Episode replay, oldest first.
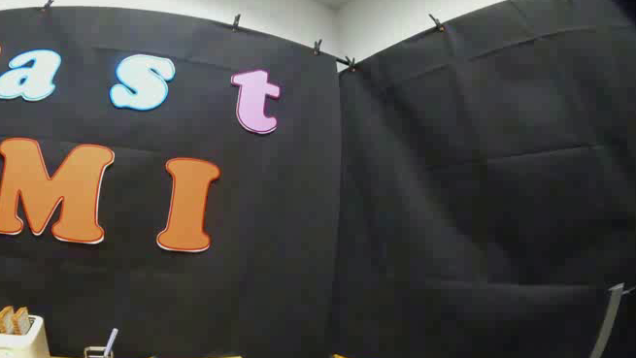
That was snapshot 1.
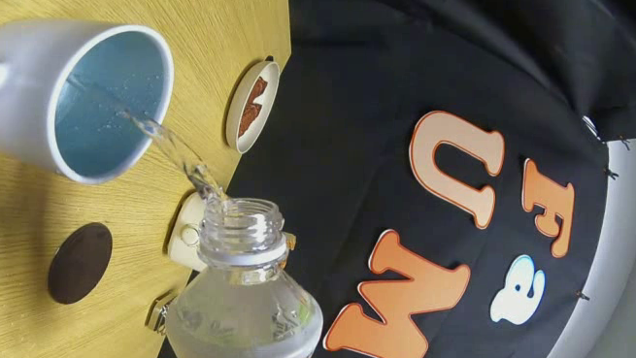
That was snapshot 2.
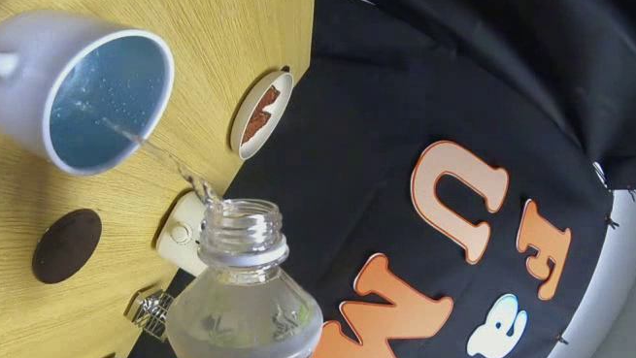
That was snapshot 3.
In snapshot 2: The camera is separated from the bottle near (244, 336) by 3 in.
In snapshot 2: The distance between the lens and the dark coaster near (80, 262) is 9 in.
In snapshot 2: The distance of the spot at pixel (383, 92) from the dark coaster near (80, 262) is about 34 in.
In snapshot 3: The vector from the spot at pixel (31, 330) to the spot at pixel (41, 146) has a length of 13 in.
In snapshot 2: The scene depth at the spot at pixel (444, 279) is 31 in.
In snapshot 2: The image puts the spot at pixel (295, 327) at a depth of 4 in.
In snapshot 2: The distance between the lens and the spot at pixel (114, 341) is 14 in.
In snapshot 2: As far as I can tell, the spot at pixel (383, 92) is 35 in from the camera.
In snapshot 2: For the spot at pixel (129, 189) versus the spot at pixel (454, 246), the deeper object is the spot at pixel (454, 246).
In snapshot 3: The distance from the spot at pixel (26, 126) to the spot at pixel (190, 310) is 4 in.
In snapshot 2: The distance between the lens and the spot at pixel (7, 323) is 5 in.
